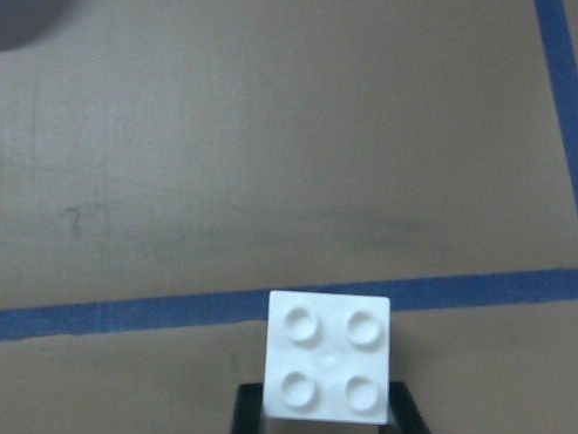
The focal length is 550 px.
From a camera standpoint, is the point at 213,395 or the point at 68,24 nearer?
the point at 213,395

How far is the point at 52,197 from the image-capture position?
18.5 cm

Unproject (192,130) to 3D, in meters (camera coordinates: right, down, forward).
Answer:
(-0.033, -0.030, 0.189)

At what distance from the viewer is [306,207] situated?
0.594 ft

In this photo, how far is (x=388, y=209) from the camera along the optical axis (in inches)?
7.08

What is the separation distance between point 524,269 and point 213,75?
0.402 feet

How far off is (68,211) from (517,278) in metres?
0.149

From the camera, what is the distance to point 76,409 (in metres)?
0.169

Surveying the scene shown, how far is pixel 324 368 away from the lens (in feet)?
0.454

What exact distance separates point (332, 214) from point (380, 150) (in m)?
0.027

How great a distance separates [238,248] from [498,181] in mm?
88

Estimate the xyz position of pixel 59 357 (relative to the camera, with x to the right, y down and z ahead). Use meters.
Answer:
(-0.073, 0.045, 0.173)

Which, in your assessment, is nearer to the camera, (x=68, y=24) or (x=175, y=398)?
(x=175, y=398)

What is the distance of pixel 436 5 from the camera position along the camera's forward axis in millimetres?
196

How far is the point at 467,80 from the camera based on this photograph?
0.189 meters

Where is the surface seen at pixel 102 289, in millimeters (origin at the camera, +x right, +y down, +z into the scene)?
(-61, 24, 177)

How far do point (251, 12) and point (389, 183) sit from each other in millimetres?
81

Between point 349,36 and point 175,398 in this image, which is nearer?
point 175,398

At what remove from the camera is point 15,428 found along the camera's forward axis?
0.551ft

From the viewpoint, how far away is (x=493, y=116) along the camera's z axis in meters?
0.186

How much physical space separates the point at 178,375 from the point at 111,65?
111mm
